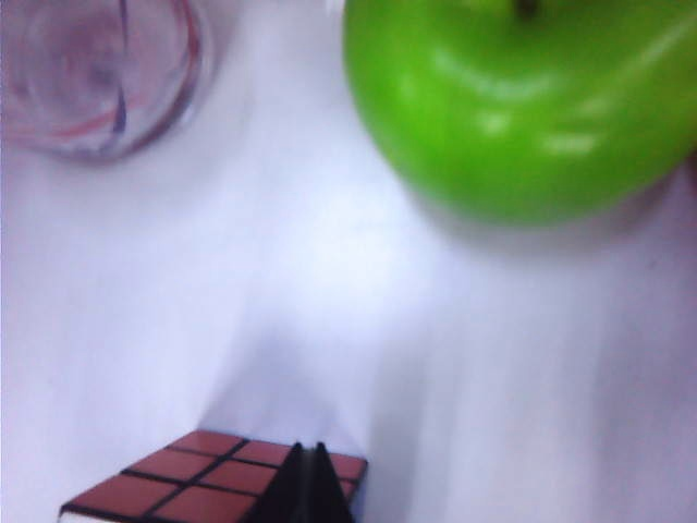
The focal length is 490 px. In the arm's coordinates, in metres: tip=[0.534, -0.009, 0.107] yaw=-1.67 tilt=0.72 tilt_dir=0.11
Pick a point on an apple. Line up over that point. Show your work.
Apple: at (524, 102)
Going straight down, the gripper lands at: (362, 410)
Offset right in the picture ~ 0.040 m
Offset up in the picture ~ 0.063 m
Picture right, in the arm's axes = (cos(yaw), sin(yaw)) = (cos(-1.67), sin(-1.67)) = (-0.099, -0.995)
Picture up, in the arm's axes = (-sin(yaw), cos(yaw)) = (0.995, -0.099)
Move = offset right * picture right + offset up * picture up = 0.040 * (-0.099, -0.995) + 0.063 * (0.995, -0.099) = (0.059, -0.046) m
Target = tip + move = (0.534, -0.009) + (0.059, -0.046) = (0.593, -0.055) m
Distance to move = sqrt(0.059**2 + (-0.046)**2) = 0.075 m
Lined up to begin with (within 0.02 m)? 0.075 >= 0.02, so no
